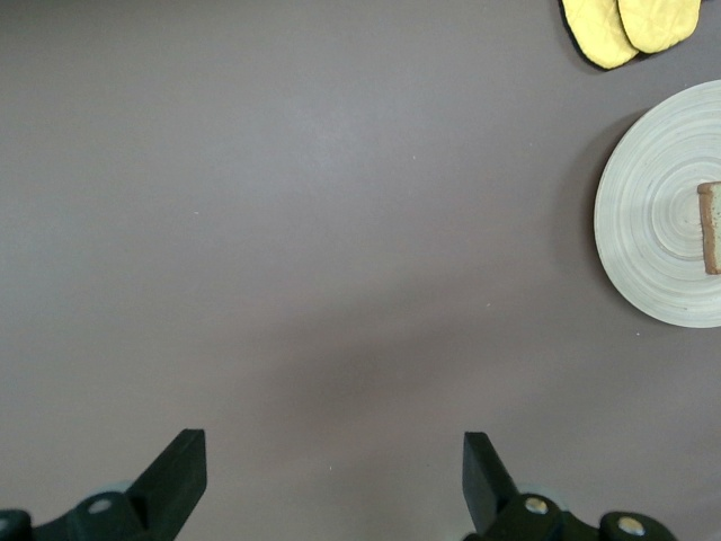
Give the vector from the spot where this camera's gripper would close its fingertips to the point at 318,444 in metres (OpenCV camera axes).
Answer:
(-0.052, 0.170, 0.433)

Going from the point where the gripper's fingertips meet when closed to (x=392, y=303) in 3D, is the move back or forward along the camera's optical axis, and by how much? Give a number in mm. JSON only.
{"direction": "forward", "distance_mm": 405}

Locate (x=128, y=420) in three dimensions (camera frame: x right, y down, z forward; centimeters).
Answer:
(-31.8, 19.7, 58.6)

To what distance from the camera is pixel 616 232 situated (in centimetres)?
55.3

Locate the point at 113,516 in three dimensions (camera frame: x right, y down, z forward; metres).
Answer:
(-0.058, 0.056, 0.100)

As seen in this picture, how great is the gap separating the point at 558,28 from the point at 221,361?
0.593 meters

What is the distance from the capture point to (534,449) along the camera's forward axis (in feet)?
1.995

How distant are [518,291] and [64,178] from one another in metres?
0.592

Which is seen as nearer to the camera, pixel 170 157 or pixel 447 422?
pixel 170 157

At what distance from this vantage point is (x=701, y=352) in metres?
0.595

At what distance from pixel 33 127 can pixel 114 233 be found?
155mm

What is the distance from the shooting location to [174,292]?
22.06 inches

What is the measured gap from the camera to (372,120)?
535 mm

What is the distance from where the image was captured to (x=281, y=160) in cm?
53.9

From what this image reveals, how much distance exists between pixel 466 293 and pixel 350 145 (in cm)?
24.0

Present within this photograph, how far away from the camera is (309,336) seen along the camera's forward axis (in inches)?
22.53

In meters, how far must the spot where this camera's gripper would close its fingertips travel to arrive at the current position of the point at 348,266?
0.403

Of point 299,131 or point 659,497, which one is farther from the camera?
point 659,497

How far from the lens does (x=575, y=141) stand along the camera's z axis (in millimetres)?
546

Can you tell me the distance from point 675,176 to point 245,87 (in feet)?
1.796

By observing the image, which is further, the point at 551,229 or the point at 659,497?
the point at 659,497

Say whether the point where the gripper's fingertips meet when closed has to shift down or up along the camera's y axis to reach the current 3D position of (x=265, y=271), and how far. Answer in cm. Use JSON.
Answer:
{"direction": "up", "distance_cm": 6.8}

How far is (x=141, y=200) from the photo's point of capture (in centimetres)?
54.2

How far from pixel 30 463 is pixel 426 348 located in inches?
22.08

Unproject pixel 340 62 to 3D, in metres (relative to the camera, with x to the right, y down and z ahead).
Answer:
(-0.028, -0.256, 0.523)
